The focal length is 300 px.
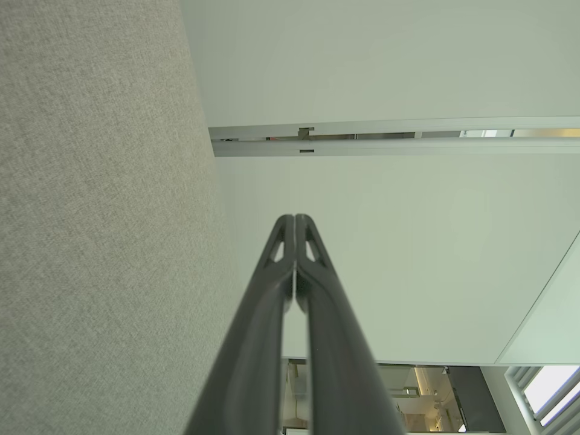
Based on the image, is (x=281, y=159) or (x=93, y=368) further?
(x=281, y=159)

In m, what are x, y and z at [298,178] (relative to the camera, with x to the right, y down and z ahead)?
(0.023, -0.099, 0.742)

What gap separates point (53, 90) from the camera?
0.15 m

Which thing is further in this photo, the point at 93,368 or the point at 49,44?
the point at 93,368

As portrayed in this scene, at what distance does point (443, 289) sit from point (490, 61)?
2.101 ft

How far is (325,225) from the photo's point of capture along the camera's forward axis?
32.12 inches

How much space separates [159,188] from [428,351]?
1.17 m

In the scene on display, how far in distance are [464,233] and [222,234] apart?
2.214 ft

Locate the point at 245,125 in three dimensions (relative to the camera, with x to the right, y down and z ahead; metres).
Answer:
(-0.101, -0.213, 0.670)

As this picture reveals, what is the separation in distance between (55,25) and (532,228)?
0.99 m

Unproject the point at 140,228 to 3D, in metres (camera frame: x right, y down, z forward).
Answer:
(-0.117, 0.009, 0.229)

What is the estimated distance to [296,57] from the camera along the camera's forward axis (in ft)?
1.91

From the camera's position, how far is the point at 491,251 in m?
0.82

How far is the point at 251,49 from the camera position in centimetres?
57.9

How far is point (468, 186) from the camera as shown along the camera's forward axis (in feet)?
2.35

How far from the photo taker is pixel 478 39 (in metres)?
0.54

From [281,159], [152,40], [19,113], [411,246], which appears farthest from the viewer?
[411,246]

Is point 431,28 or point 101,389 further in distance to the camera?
point 431,28

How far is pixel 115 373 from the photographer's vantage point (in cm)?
20.3

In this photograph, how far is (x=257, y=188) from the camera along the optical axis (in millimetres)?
763

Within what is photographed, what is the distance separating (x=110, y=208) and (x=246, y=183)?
0.57 m

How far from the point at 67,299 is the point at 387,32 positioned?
637 millimetres

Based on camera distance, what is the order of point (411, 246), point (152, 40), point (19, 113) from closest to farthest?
point (19, 113)
point (152, 40)
point (411, 246)
